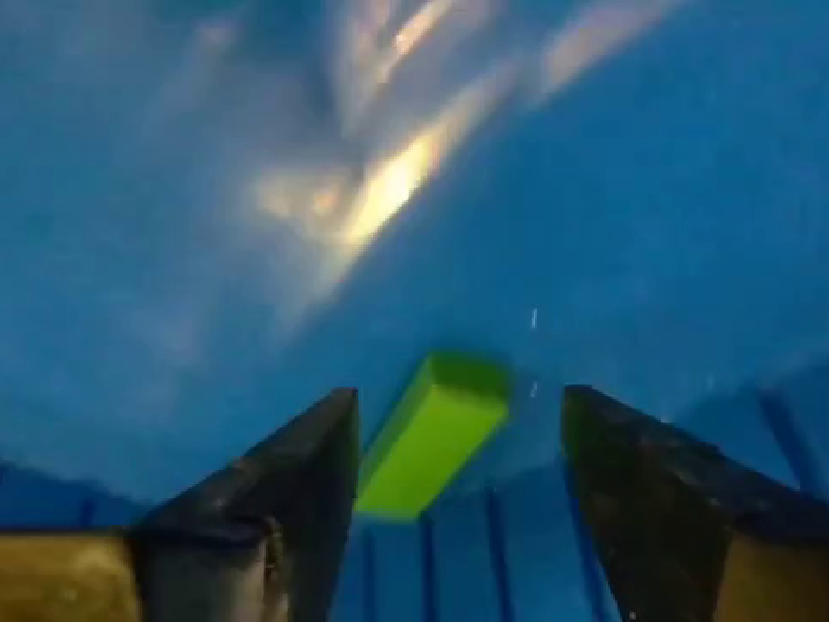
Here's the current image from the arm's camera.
> distance gripper fingertips→the green block in metres?
0.062 metres
